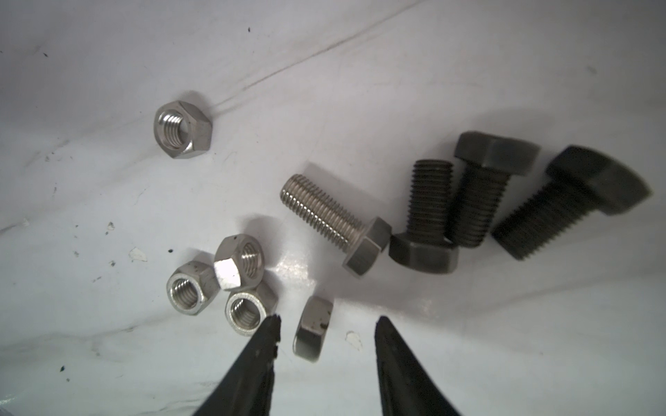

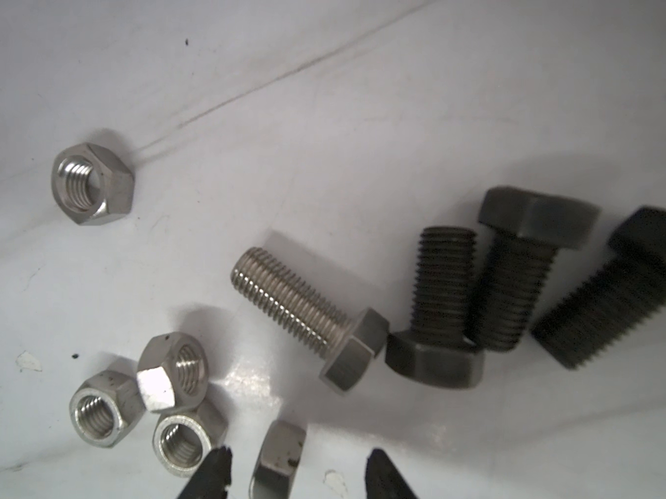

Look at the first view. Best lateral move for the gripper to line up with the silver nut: left.
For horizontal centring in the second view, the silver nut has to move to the right.
